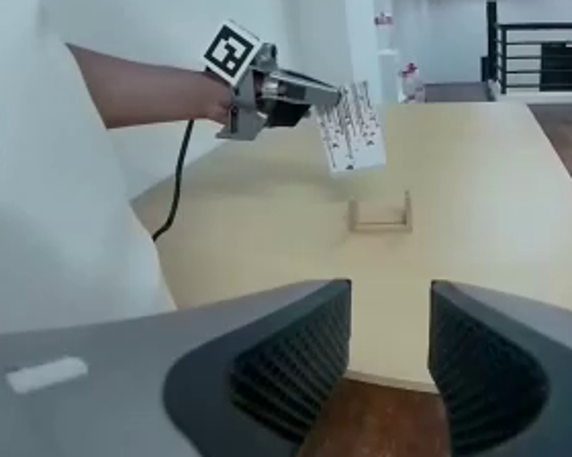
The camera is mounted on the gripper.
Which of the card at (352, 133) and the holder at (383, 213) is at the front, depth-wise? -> the card
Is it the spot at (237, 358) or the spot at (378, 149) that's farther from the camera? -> the spot at (378, 149)
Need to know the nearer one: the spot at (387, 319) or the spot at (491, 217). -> the spot at (387, 319)
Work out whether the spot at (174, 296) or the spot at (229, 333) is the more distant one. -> the spot at (174, 296)
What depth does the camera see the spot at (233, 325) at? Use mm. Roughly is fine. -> roughly 92 mm
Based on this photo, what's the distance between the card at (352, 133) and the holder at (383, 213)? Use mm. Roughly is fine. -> roughly 164 mm
